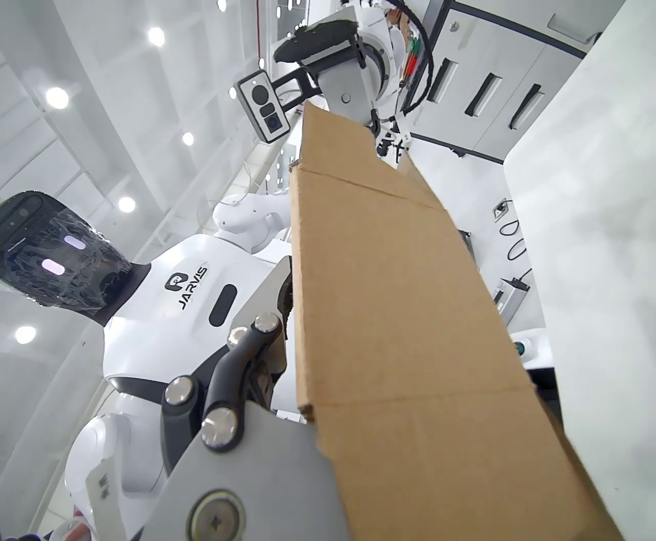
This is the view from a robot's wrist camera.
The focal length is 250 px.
depth of the spot at (450, 178):
243 cm
3D distance between the spot at (450, 178) and the spot at (157, 102):
468 cm
depth at the spot at (157, 102):
400 cm
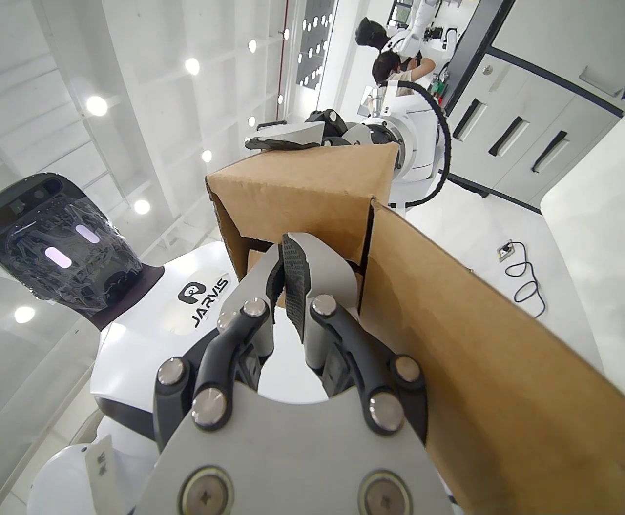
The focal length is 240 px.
depth of the spot at (454, 238):
222 cm
3D distance between the spot at (136, 490) and the spot at (454, 238):
262 cm
depth at the spot at (538, 154):
67 cm
